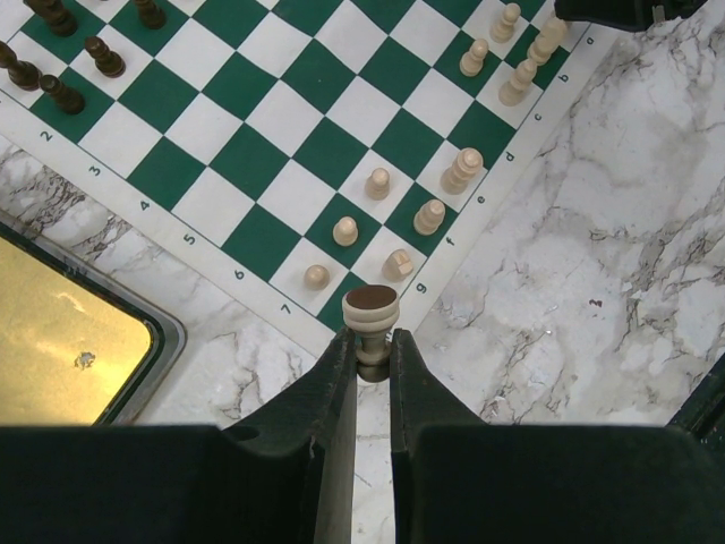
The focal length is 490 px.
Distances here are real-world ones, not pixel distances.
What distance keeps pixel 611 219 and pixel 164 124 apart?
0.31 meters

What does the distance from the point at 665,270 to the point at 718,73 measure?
0.530 feet

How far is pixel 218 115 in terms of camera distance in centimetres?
32.6

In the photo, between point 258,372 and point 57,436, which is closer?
point 57,436

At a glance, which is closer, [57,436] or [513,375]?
[57,436]

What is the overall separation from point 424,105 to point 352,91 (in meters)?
0.05

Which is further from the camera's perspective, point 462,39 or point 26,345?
point 462,39

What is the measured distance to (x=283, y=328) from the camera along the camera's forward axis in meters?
0.31

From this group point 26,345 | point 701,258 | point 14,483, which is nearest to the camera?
point 14,483

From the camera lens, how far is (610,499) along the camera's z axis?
30mm

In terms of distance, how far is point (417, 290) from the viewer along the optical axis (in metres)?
0.32

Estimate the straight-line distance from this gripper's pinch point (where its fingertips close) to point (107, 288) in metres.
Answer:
0.18

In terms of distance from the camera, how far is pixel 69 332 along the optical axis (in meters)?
0.30

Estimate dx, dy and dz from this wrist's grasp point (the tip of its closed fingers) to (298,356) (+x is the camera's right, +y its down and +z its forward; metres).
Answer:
(-0.044, 0.032, 0.162)

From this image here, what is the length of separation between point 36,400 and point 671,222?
0.43 meters

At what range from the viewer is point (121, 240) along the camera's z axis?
1.034ft

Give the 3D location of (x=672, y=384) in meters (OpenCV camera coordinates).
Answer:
(0.214, 0.078, 0.320)

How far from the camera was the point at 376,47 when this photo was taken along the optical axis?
13.29 inches

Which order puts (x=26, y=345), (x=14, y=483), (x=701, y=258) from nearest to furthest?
(x=14, y=483) → (x=26, y=345) → (x=701, y=258)

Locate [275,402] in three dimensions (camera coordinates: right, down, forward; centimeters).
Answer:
(-1.6, 2.4, 9.1)

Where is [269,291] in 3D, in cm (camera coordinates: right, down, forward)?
(-5.8, 1.3, 31.4)

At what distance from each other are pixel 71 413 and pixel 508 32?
37.4 centimetres

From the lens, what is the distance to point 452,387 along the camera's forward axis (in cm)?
31.3

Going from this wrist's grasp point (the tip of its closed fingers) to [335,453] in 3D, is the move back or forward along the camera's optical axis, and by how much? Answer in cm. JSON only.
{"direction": "back", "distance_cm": 7.5}

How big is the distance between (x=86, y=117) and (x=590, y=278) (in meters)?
0.35

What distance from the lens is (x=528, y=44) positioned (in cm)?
34.4

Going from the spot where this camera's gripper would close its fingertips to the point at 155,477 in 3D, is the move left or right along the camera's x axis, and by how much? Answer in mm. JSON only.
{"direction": "left", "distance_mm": 18}
